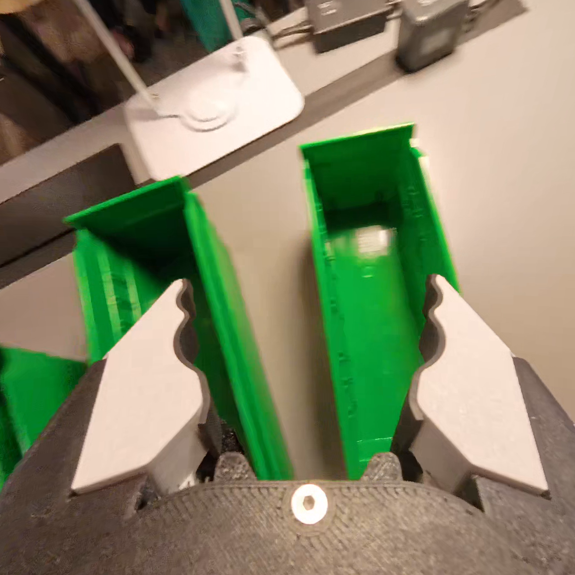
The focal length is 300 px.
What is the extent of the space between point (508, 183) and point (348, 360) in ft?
0.900

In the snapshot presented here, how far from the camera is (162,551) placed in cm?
4.4

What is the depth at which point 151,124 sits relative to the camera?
0.450m

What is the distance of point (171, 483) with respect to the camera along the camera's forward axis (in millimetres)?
64

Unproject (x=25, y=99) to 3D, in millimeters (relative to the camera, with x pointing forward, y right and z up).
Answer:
(1544, -1225, 871)

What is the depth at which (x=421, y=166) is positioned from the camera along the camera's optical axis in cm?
24.7

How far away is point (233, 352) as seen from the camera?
22.9 centimetres

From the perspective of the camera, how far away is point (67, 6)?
2.046 meters

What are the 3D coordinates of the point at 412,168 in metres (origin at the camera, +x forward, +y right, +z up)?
(0.265, 0.113, 0.105)

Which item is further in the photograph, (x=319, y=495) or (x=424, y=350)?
(x=424, y=350)

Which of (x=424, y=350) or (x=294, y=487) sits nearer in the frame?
(x=294, y=487)

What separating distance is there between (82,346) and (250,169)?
30.6 cm

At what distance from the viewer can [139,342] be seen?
0.093m

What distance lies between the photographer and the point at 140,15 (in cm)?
187.5

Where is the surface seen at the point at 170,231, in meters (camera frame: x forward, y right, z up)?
(0.319, -0.119, 0.056)

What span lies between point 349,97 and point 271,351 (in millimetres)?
346

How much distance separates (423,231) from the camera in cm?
25.8

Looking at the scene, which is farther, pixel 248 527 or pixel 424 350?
pixel 424 350

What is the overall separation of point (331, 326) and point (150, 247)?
220 millimetres

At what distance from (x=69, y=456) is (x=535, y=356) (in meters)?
0.367

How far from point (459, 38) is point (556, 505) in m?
0.537
